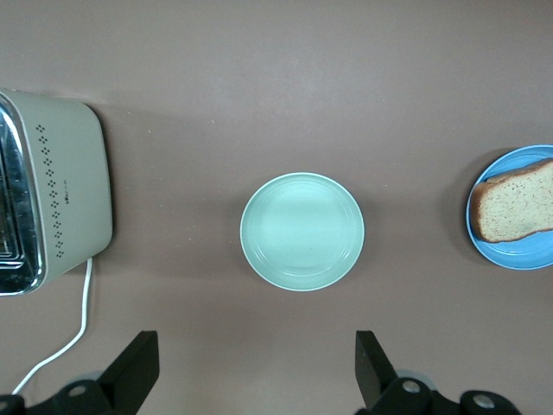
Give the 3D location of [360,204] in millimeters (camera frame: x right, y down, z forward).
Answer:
(133, -11, 548)

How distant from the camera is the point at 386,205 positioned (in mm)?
546

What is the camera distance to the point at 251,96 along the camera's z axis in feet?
1.70

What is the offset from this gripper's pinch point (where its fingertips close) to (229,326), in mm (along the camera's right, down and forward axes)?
(-81, 147, 443)

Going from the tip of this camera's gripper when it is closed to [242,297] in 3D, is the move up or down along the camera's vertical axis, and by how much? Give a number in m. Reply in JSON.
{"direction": "down", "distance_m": 0.091}

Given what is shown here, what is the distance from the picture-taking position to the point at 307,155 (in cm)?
53.4

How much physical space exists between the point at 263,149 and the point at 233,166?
0.182 ft

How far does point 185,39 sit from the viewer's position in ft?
1.65

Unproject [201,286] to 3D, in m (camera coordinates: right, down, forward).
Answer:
(-0.138, 0.134, 0.593)

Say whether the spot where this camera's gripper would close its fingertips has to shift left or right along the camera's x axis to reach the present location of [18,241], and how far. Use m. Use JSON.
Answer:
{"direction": "left", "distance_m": 0.301}

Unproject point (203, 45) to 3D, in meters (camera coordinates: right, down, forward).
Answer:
(-0.115, -0.252, 0.505)

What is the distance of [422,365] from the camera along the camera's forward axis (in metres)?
0.61

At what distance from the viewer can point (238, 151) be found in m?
0.54

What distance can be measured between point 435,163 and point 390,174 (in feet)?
0.23

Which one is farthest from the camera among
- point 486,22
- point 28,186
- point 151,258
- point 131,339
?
point 131,339

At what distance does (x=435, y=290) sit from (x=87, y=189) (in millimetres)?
580

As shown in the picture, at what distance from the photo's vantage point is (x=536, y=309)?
0.57 metres

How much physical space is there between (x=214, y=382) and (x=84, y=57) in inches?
23.88

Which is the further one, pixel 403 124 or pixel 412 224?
pixel 412 224

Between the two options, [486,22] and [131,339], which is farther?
[131,339]

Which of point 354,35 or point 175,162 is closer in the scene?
point 354,35

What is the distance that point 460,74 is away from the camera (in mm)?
497

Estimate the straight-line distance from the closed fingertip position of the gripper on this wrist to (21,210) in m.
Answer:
0.37

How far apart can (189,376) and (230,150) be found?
434mm

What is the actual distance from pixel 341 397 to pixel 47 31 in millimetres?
796

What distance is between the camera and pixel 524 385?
60.5cm

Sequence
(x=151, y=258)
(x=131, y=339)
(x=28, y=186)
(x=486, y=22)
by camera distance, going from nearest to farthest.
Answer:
(x=28, y=186) < (x=486, y=22) < (x=151, y=258) < (x=131, y=339)
